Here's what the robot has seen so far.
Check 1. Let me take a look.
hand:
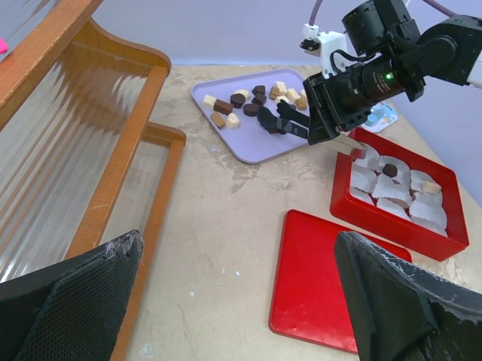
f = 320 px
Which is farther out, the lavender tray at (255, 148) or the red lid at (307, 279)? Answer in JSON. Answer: {"value": "lavender tray"}
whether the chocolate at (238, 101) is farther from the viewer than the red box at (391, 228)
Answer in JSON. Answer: {"value": true}
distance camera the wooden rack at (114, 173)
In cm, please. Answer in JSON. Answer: {"value_cm": 33.1}
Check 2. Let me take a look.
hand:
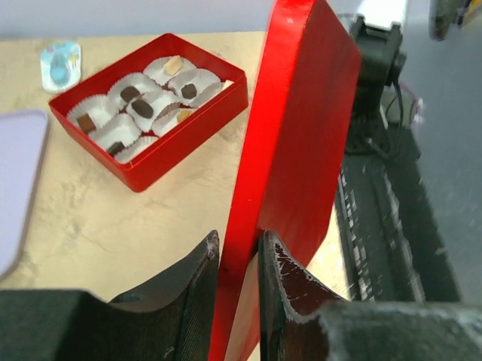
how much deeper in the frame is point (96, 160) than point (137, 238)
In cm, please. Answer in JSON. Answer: {"value_cm": 8.3}
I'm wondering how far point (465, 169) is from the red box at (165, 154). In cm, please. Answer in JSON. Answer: {"value_cm": 43.4}
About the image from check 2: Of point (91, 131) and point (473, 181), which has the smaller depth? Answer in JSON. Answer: {"value": "point (473, 181)"}
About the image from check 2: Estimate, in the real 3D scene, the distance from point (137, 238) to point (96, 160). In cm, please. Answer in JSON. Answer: {"value_cm": 16.1}
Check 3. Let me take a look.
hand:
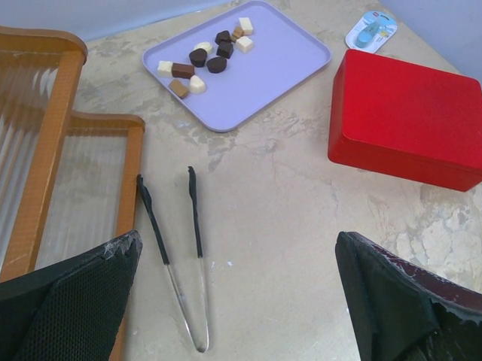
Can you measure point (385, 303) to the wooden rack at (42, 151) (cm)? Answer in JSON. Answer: {"value_cm": 31.1}
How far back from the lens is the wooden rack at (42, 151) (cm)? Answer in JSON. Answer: {"value_cm": 30.2}
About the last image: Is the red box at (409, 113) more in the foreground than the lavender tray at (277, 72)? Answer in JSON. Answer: {"value": true}
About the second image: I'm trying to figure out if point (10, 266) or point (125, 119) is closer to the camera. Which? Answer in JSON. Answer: {"value": "point (10, 266)"}
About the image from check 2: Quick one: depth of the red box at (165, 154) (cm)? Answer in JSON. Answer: {"value_cm": 46.6}
